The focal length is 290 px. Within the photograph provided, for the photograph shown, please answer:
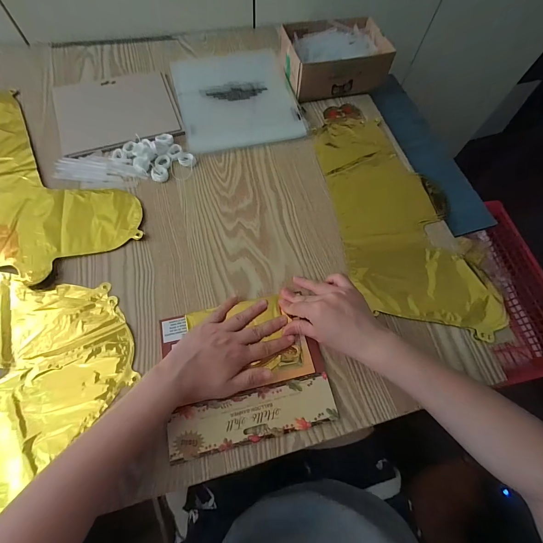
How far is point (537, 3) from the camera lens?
909 mm

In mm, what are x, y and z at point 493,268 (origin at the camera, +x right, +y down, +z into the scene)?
(671, -9, 873)

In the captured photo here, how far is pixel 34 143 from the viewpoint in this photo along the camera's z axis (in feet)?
1.598

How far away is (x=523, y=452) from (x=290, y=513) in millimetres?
281

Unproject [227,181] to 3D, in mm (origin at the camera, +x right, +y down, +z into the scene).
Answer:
(-73, -149, 477)

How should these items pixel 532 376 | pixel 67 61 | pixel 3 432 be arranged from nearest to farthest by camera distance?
pixel 3 432 < pixel 67 61 < pixel 532 376

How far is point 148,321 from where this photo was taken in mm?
378

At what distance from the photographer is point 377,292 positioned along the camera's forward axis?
1.342 feet

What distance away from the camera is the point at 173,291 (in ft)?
1.299

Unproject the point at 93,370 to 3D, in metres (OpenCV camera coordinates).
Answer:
(-0.216, 0.119, 0.349)

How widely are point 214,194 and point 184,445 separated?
0.350 meters

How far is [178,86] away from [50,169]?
27.3 centimetres

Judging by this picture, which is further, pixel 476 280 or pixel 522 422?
pixel 476 280

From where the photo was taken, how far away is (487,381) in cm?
36.5

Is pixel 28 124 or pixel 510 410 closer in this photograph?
pixel 510 410

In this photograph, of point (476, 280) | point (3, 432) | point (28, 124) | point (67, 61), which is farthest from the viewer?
point (67, 61)

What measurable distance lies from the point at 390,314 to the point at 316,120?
0.381 meters

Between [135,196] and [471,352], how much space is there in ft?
1.754

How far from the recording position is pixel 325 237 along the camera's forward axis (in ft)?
1.448

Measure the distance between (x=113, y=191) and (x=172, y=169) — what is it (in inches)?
3.91

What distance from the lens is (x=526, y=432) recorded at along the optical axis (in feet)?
0.878

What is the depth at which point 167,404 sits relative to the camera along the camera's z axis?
295 mm
